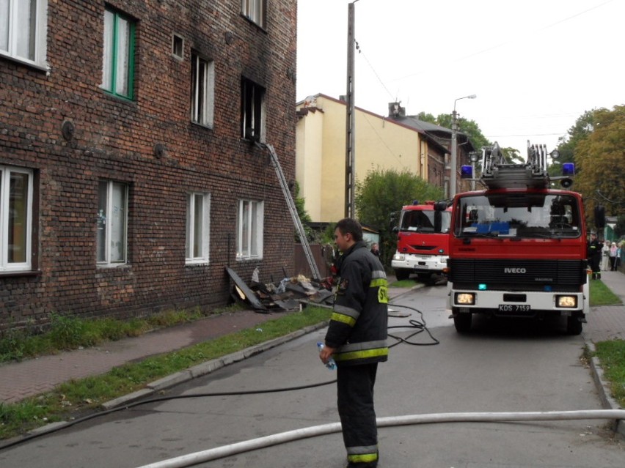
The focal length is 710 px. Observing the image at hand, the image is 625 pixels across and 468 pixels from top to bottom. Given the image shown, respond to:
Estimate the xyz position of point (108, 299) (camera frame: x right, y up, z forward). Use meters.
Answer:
(-3.46, -1.12, 12.14)

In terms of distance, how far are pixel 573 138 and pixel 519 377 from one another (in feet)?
234

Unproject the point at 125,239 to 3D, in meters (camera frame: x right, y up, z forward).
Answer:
(-3.35, -0.11, 12.81)

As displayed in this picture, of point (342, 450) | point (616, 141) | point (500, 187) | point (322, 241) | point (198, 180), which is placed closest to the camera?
point (342, 450)

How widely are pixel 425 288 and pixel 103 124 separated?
1570 centimetres

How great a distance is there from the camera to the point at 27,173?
10.4m

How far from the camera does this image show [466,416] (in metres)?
6.36

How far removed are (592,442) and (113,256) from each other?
900cm

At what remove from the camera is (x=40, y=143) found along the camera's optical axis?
34.3 feet

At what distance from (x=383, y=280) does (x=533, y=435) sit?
2.06 meters

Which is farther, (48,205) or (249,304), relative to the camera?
(249,304)

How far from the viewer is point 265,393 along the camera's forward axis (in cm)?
806

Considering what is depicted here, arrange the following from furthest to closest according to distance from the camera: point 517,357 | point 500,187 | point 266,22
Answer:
point 266,22 > point 500,187 > point 517,357

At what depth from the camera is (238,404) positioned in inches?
295

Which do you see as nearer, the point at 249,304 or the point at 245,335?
the point at 245,335

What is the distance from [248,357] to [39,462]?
5175mm

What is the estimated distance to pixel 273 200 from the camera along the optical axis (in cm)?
1869

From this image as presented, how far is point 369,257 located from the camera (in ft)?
17.4

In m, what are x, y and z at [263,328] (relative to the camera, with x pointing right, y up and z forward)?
(-0.87, -1.70, 12.80)

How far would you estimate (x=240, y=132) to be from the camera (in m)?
17.2

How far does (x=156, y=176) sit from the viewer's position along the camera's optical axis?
44.2 feet

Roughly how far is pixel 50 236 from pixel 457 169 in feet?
185

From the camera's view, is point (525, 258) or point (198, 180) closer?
point (525, 258)
